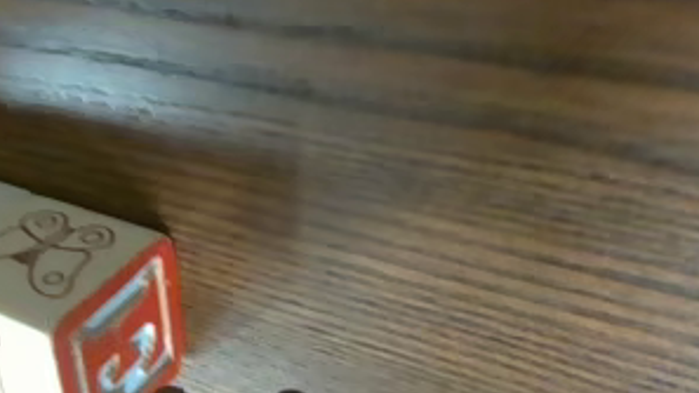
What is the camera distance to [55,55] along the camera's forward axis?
0.12 meters

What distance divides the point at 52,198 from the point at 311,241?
0.178 ft

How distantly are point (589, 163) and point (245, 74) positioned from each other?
4.7 centimetres

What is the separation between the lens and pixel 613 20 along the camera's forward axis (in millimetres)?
87

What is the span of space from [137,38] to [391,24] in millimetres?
41

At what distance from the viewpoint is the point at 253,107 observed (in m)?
0.11

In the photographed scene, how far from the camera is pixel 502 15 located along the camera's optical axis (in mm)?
91

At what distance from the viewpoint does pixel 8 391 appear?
11.4 centimetres

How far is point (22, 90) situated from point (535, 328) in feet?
0.30

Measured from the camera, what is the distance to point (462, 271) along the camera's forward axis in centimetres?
10.9

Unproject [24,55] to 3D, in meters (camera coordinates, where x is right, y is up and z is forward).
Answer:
(-0.057, 0.025, 0.125)

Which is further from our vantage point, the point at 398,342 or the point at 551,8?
the point at 398,342

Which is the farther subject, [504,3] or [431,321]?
[431,321]

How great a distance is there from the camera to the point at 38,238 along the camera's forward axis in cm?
12.5

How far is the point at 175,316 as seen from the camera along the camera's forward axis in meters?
0.13

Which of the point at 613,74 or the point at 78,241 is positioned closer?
the point at 613,74

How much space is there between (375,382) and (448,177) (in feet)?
0.13

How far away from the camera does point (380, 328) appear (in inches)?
4.68

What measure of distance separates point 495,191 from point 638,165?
1.7 centimetres

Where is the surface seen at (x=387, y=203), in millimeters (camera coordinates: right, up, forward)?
(5, -1, 109)

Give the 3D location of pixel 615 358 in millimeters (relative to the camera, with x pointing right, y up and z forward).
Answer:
(33, -20, 105)
